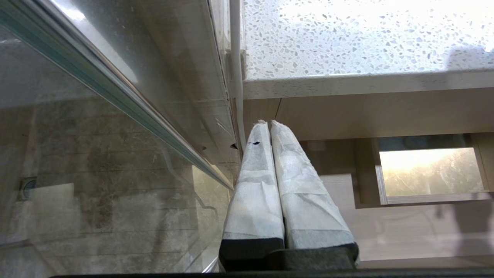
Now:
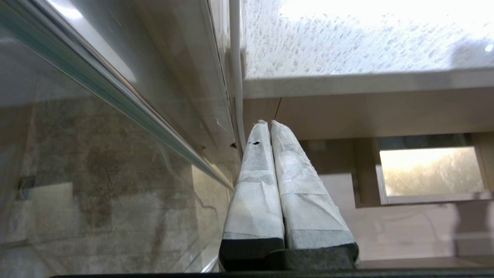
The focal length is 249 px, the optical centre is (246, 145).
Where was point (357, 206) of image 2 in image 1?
[357, 206]
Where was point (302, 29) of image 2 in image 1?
[302, 30]
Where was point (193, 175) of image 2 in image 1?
[194, 175]
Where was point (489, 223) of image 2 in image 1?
[490, 223]
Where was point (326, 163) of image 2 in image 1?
[326, 163]
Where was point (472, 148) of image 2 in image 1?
[472, 149]
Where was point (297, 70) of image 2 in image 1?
[297, 71]
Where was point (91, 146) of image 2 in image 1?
[91, 146]
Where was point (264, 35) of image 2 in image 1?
[264, 36]
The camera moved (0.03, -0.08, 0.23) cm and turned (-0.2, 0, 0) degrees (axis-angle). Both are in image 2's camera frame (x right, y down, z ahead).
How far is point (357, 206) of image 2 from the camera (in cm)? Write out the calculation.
In image 1: (357, 206)
Lens distortion: small
Corrected for the turn = (357, 206) rotated by (0.2, 0, 0) degrees = (357, 205)
Parallax in y = 205 - 206 = -1 px, too small to triangulate
Depth ~ 73.5 cm
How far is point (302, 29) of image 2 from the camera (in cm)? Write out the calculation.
In image 1: (302, 30)
Lens distortion: small
Corrected for the turn = (302, 30) rotated by (0.2, 0, 0) degrees = (302, 29)
Parallax in x = 302 - 302 = 0 px, too small to triangulate
Depth ~ 21.9 cm
